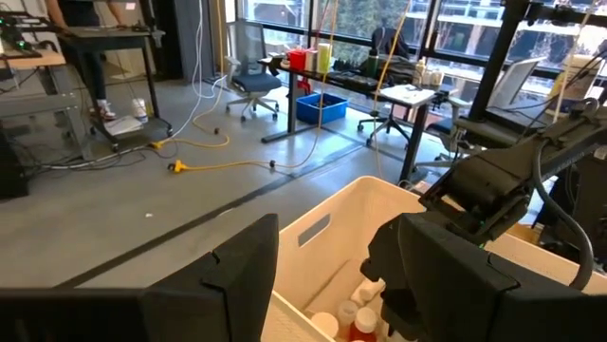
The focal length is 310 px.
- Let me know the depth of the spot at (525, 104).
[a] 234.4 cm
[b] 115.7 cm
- b
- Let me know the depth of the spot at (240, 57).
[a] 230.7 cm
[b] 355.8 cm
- b
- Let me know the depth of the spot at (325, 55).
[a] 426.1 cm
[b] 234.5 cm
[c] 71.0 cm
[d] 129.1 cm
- b
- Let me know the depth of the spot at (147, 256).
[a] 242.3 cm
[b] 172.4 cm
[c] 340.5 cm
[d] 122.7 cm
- b
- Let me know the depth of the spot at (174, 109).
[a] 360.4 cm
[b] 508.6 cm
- a
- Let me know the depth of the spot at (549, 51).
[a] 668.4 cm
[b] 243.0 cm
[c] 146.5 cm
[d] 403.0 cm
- b
